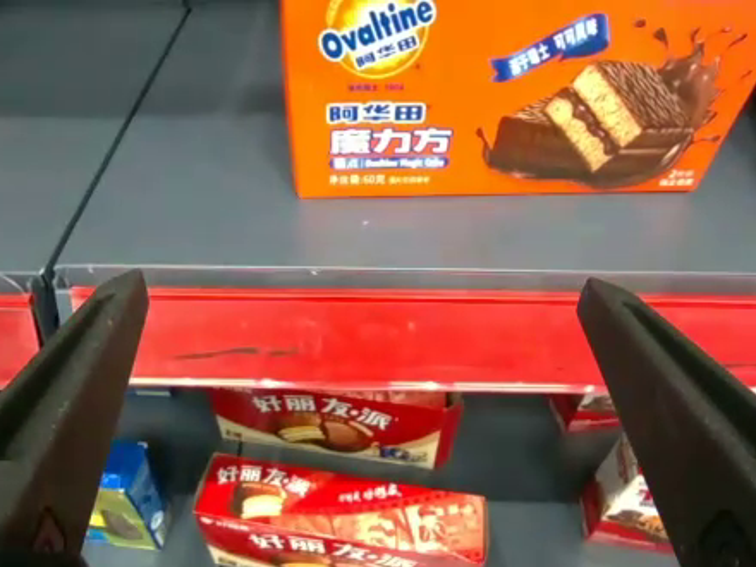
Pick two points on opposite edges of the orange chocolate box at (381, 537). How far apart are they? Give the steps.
Real size: about 24.5 cm
Opposite edges: (197, 507), (485, 554)
Size in the image = sqrt((485 - 197)^2 + (554 - 507)^2) = 292 px
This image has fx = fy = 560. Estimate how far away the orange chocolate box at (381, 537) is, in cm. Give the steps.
Distance = focal length * real size / size in the image = 560 * 24.5 / 292 = 47.0 cm
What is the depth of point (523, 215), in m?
0.241
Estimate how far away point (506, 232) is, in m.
0.234
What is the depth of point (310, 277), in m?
0.222
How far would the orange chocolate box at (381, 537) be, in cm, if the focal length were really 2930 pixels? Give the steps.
Distance = focal length * real size / size in the image = 2930 * 24.5 / 292 = 245.8 cm
